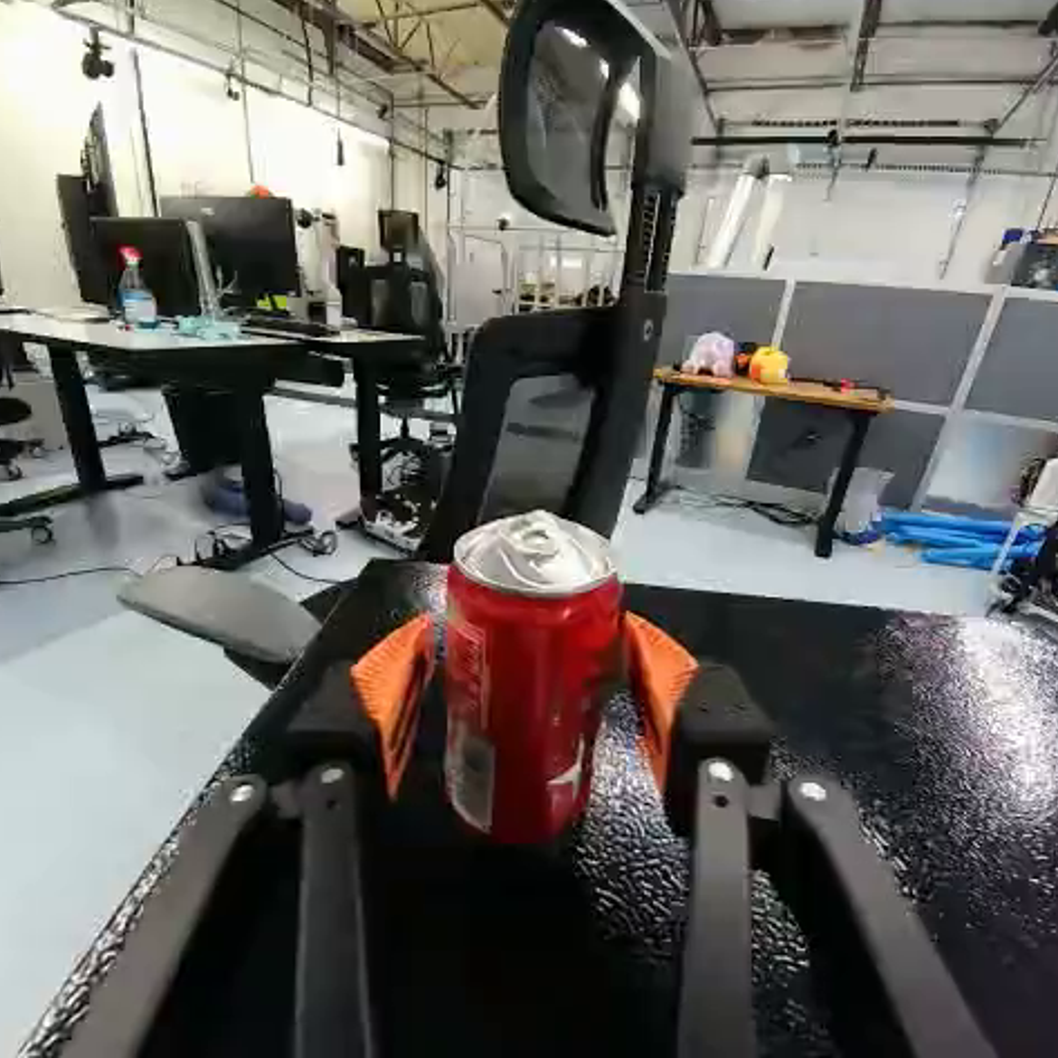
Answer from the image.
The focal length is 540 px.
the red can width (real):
0.05 metres
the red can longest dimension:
0.11 metres
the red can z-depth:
0.15 metres
